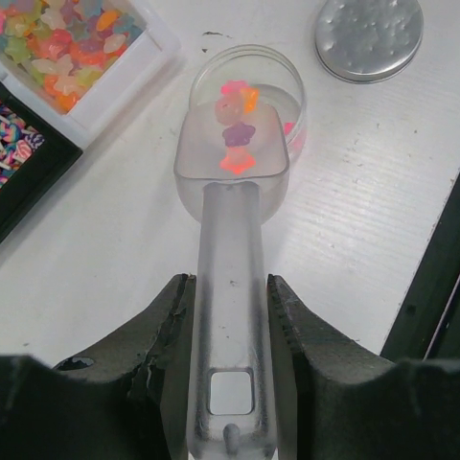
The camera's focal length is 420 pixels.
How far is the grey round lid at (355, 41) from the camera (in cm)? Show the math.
Real span ~ 8.2 cm
Opposite edges: (315, 41), (421, 41)
Apparent span = 421 - 315 = 106 px
Depth = focal length * real span / apparent span = 420 * 8.2 / 106 = 32.5 cm
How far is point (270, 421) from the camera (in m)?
0.11
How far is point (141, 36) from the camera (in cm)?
32.9
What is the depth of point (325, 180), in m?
0.34
